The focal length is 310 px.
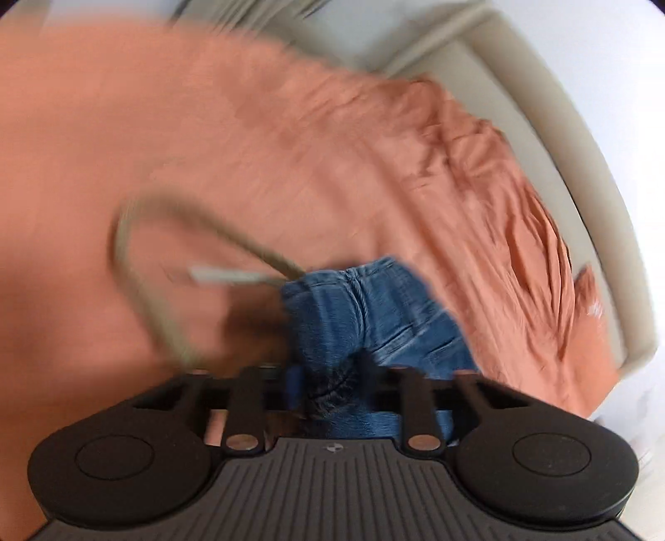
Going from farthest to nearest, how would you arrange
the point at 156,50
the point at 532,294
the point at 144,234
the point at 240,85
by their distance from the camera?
the point at 532,294 > the point at 240,85 > the point at 156,50 > the point at 144,234

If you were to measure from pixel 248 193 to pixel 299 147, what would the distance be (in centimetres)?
9.3

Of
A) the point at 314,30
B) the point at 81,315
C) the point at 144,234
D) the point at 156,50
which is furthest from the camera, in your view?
the point at 314,30

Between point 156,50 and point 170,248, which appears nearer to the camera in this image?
point 170,248

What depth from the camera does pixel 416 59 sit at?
94.7 centimetres

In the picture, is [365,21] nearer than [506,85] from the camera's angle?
No

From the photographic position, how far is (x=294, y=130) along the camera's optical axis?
0.846 feet

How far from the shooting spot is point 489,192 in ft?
2.424

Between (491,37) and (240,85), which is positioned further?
(491,37)

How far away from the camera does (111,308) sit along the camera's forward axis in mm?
98

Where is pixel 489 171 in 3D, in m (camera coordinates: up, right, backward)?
(0.301, 0.445, -0.753)

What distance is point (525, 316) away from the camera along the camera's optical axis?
2.361ft

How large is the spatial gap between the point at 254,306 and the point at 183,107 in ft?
0.465

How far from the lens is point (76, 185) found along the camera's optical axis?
0.097 metres

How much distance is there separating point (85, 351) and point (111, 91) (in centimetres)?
14.7

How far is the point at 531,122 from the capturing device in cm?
90.1

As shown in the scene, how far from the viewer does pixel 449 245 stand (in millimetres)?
457

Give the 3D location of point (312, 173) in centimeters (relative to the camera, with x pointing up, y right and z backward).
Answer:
(8.7, -1.7, -24.6)

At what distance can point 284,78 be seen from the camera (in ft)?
0.979

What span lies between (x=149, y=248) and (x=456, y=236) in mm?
492

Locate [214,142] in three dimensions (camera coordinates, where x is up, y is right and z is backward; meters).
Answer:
(0.089, -0.077, -0.178)

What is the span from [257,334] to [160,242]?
0.066 meters

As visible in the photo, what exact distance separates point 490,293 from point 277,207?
48.3 cm
